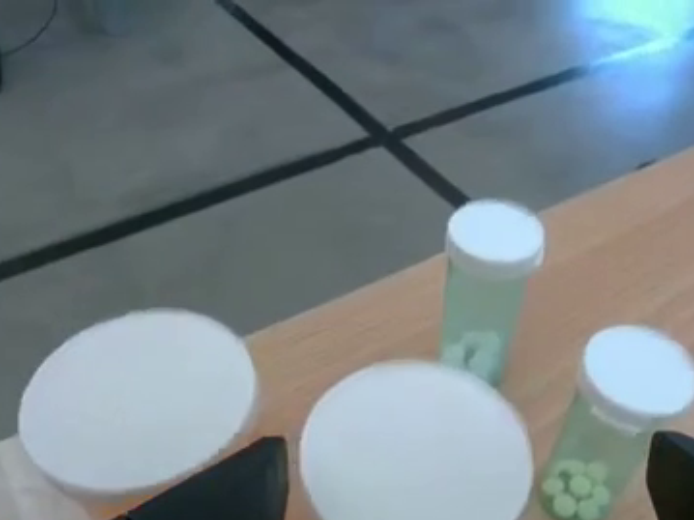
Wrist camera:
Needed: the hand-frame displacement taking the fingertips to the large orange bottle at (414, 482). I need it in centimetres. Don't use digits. one centimetre left / one centimetre down / zero centimetres forward
